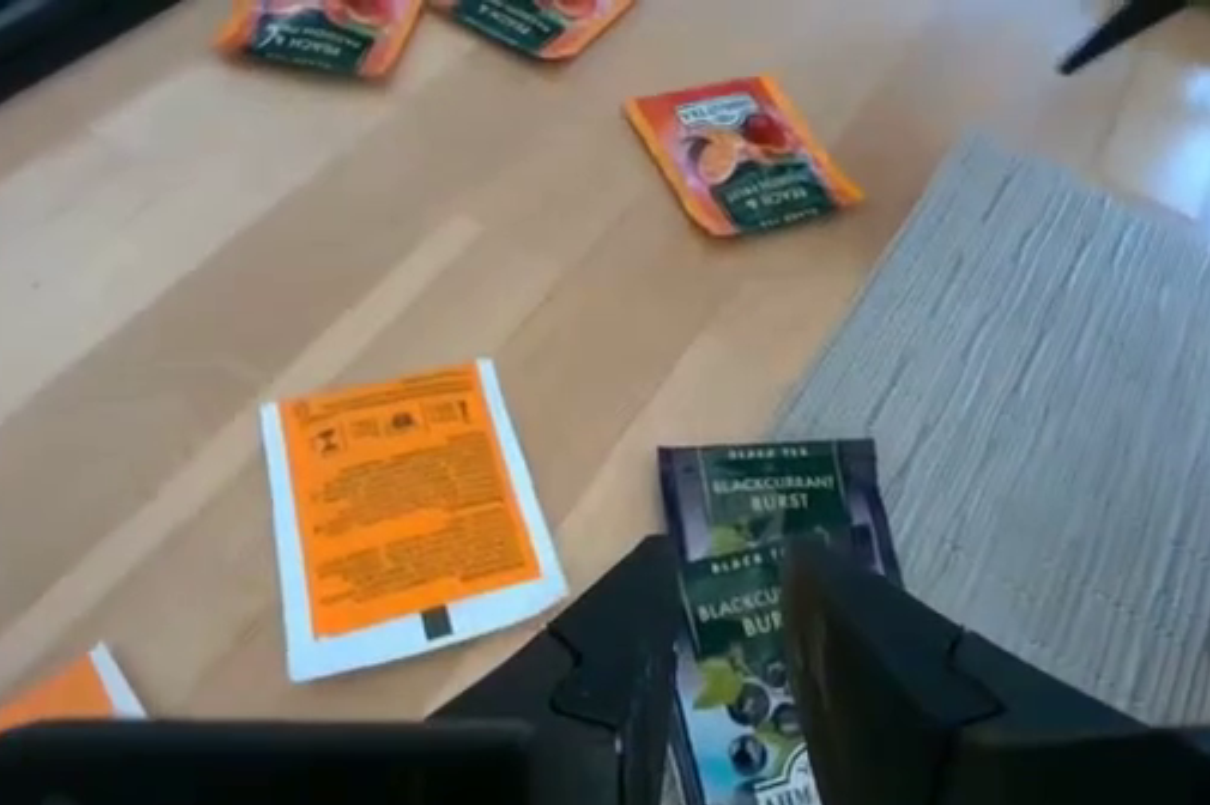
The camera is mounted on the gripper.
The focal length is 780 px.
The orange sachet located at (x=403, y=509): how wide? -> roughly 7 cm
